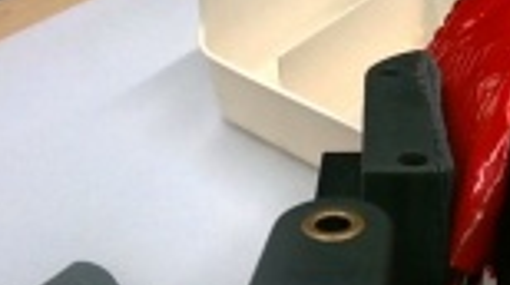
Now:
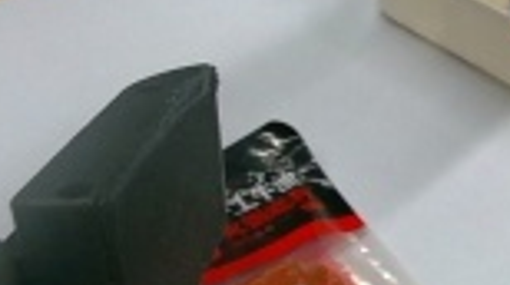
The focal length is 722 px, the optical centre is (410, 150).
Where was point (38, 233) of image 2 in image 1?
on the gripper
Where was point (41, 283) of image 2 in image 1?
on the gripper
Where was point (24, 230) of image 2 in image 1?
on the gripper
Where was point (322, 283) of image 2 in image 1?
out of view
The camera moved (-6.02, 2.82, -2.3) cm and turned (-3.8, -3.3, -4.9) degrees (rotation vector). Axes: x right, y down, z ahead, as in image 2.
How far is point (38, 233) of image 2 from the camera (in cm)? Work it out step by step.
Match in image 1: it moves with the camera, so can't triangulate
Estimated depth ≈ 7.4 cm
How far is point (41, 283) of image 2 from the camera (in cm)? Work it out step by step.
Match in image 1: it moves with the camera, so can't triangulate
Estimated depth ≈ 7.6 cm
